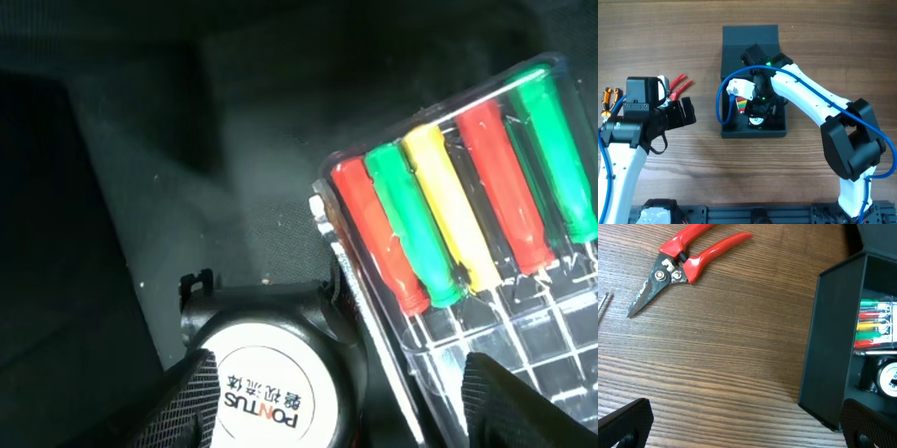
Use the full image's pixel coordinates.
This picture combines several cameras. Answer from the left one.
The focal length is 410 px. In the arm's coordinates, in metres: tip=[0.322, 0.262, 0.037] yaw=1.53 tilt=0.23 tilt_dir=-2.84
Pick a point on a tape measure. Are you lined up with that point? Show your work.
Tape measure: pixel (258, 386)
Where the gripper would land: (344, 343)
Error right in the picture ≈ -0.022 m
Error up in the picture ≈ -0.011 m
Picture right, in the arm's axes = (cos(yaw), sin(yaw)) = (cos(1.53), sin(1.53)) = (0.041, 0.999)
Picture up, in the arm's axes = (-sin(yaw), cos(yaw)) = (-0.999, 0.041)
Move = error right * picture right + error up * picture up = -0.022 * (0.041, 0.999) + (-0.011) * (-0.999, 0.041) = (0.010, -0.022) m
New position = tip + move = (0.322, 0.262) + (0.010, -0.022) = (0.332, 0.240) m
Length of the move = sqrt(0.010^2 + (-0.022)^2) = 0.024 m
Lined up (within 0.02 m)? 0.024 >= 0.02, so no
